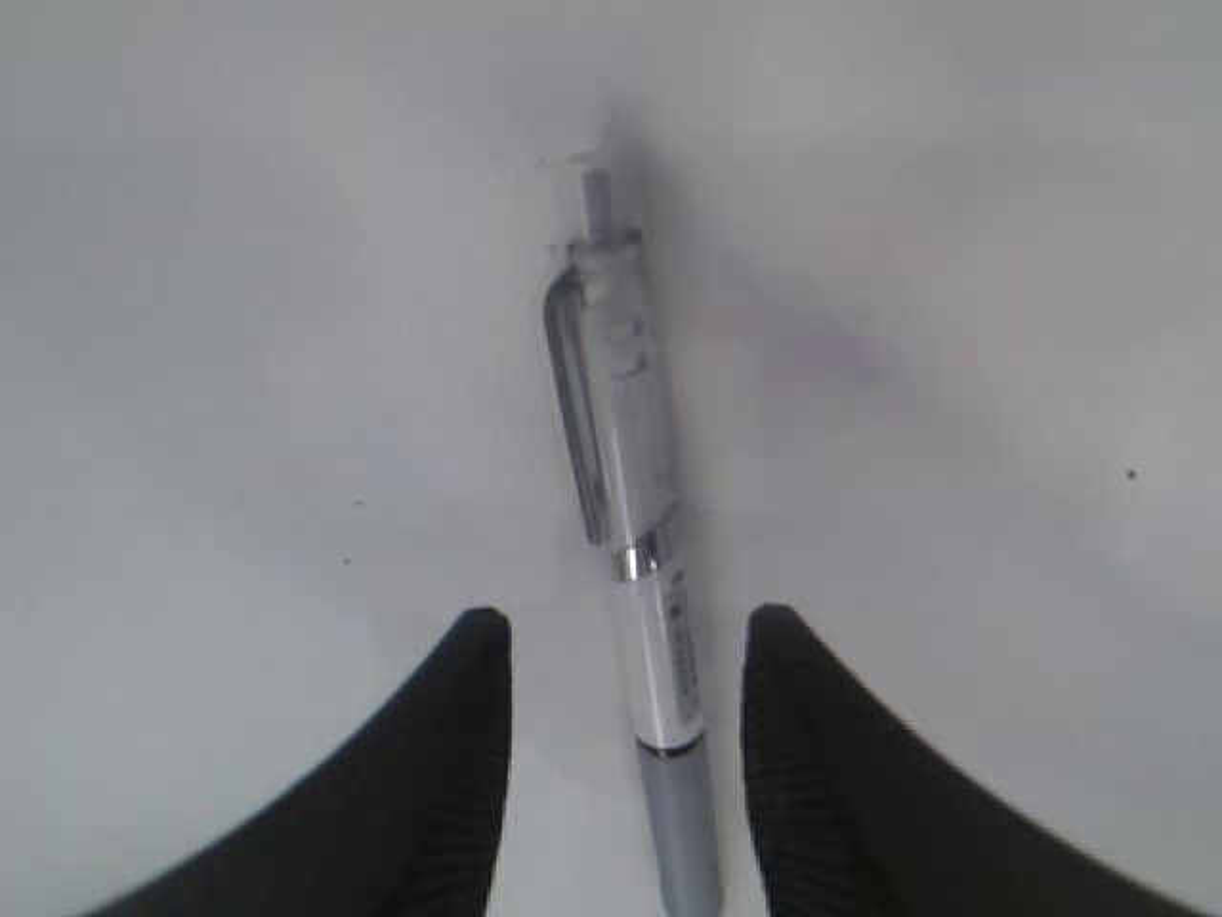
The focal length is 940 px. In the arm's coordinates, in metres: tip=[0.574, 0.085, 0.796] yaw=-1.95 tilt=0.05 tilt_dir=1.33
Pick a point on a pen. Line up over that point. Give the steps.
Pen: pixel (604, 342)
Where the gripper would land: (635, 582)
Offset right in the picture ≈ -0.004 m
Offset up in the picture ≈ 0.038 m
Picture right, in the arm's axes = (cos(yaw), sin(yaw)) = (cos(-1.95), sin(-1.95)) = (-0.370, -0.929)
Picture up, in the arm's axes = (-sin(yaw), cos(yaw)) = (0.929, -0.370)
Move = offset right × picture right + offset up × picture up = -0.004 × (-0.370, -0.929) + 0.038 × (0.929, -0.370) = (0.037, -0.010) m
Goal = tip + move = (0.574, 0.085) + (0.037, -0.010) = (0.611, 0.075) m
Length of the move = √(0.037² + (-0.010)²) = 0.038 m
Lined up before the move (within 0.02 m)? 0.038 ≥ 0.02, so no
